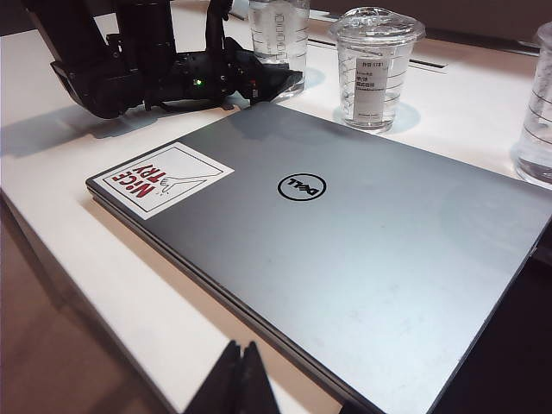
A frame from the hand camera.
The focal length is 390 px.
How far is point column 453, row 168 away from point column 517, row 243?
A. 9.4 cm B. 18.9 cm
A
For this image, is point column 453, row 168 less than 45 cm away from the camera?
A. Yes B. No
A
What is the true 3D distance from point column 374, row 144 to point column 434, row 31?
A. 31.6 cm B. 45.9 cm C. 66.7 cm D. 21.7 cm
B
